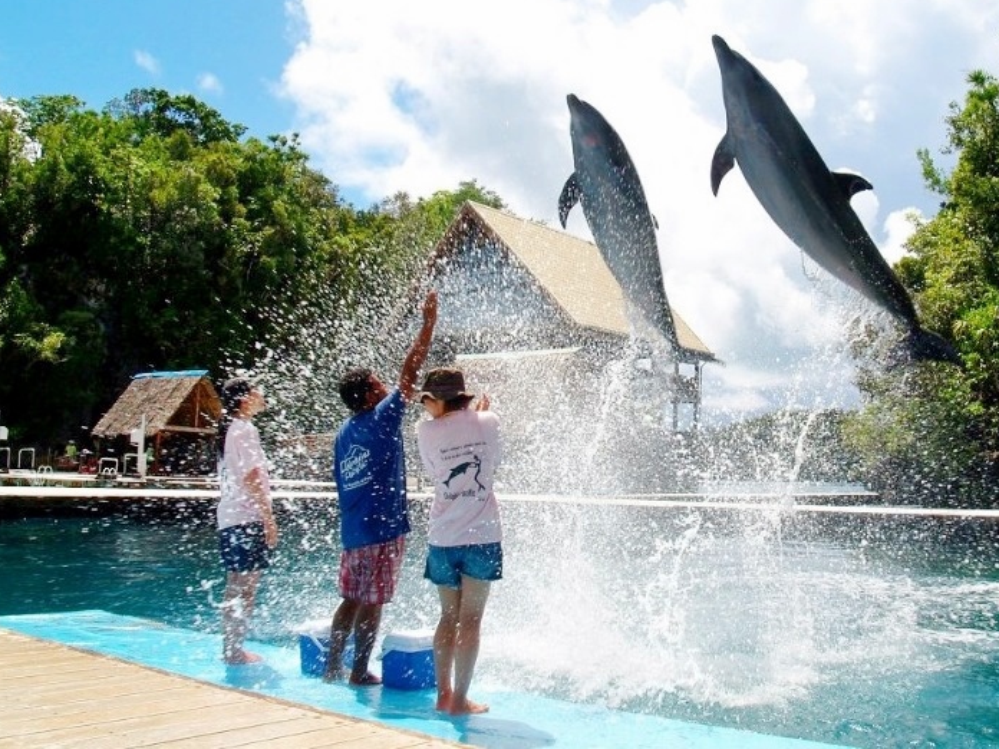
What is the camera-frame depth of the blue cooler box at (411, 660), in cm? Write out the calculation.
Edges: (408, 631), (408, 691)
Physical size parallel to the image plane ≈ 28.3 cm
Apparent size = 691 − 631 = 60 px
Focal length ≈ 1000 px
Depth = focal length × physical size ÷ apparent size = 1000 × 28.3 ÷ 60 = 471.7 cm
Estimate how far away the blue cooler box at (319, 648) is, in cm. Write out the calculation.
Edges: (320, 620), (320, 677)
Physical size parallel to the image plane ≈ 28.8 cm
Apparent size = 677 − 620 = 57 px
Depth = focal length × physical size ÷ apparent size = 1000 × 28.8 ÷ 57 = 505.3 cm
